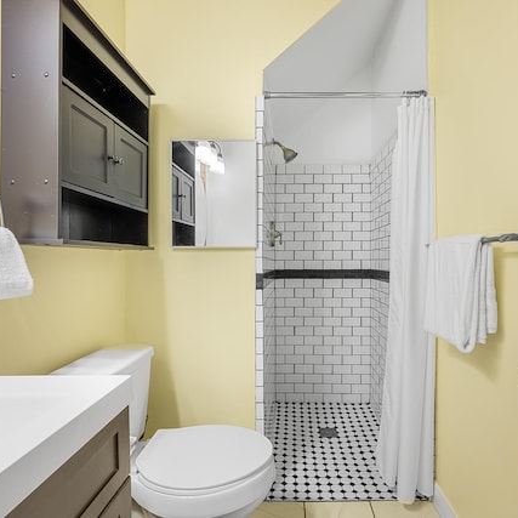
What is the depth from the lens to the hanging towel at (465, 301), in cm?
122.1
